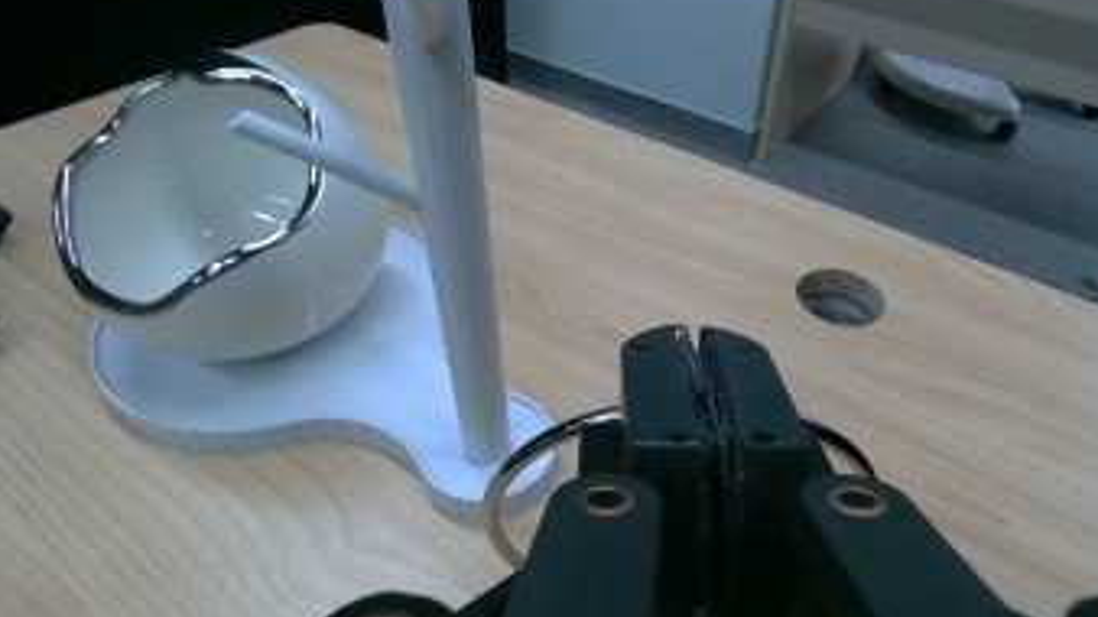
Prompt: Before I pick it up, is the bowl wider than 0.21 metres? Yes or no?
Response: No

